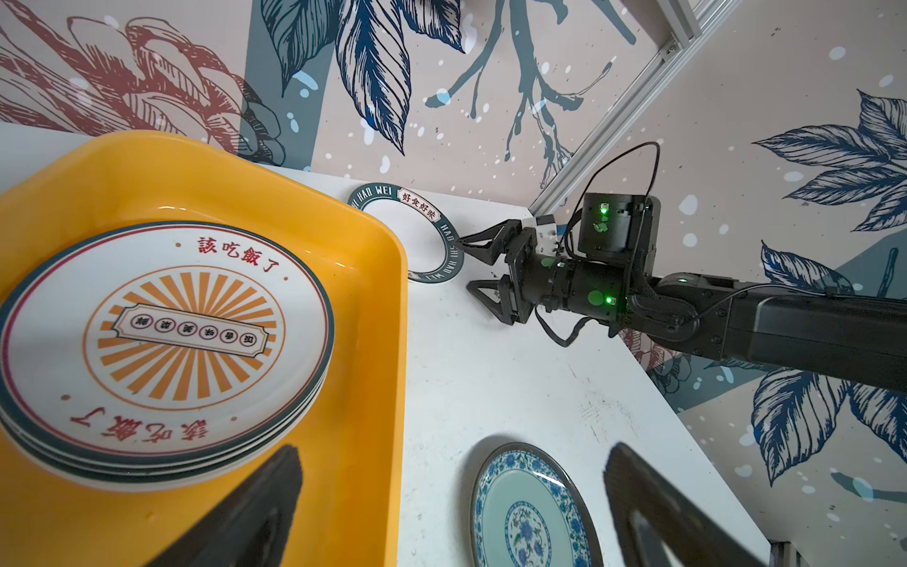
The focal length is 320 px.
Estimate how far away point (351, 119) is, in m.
0.440
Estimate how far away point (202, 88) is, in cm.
33.7
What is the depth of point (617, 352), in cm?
59.9
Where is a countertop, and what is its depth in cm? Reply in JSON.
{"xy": [491, 382], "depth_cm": 38.8}
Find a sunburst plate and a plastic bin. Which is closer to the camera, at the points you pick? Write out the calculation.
Sunburst plate: at (181, 339), depth ≈ 22.1 cm
Plastic bin: at (357, 392), depth ≈ 28.4 cm
Comparison: 22.1 < 28.4
Closer to the camera: sunburst plate
